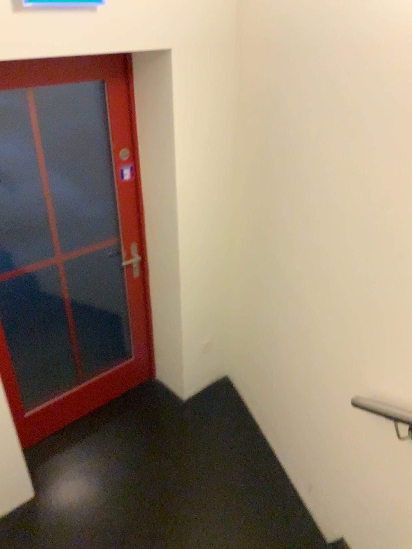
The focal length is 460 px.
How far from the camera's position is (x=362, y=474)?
181 centimetres

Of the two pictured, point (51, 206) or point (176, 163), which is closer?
point (176, 163)

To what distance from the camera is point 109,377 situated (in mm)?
3045

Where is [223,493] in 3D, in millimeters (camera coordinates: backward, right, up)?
(-2463, 96, -1200)

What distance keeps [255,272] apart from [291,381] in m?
0.61

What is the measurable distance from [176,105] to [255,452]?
1964 mm

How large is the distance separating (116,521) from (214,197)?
5.74ft

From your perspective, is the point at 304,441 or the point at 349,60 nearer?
the point at 349,60

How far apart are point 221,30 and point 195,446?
7.40 ft

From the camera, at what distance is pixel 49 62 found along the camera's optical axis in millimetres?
2041

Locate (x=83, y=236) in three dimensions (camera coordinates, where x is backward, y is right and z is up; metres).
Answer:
(-3.67, -0.97, 0.26)

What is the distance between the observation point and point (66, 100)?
3189mm

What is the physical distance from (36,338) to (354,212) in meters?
2.63

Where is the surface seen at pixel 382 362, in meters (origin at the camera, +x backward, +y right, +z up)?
(-1.57, 0.60, -0.32)

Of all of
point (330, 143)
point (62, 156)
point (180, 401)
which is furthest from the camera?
point (62, 156)

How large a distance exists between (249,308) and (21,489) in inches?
61.1

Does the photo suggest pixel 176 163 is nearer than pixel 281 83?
No

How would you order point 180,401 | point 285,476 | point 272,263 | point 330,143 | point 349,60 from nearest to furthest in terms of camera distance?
1. point 349,60
2. point 330,143
3. point 272,263
4. point 285,476
5. point 180,401

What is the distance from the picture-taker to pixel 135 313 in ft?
9.80

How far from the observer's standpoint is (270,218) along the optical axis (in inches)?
87.6

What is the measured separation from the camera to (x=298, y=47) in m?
1.74

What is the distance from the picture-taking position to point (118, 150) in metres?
2.42

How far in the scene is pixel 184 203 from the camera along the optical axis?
2432 mm
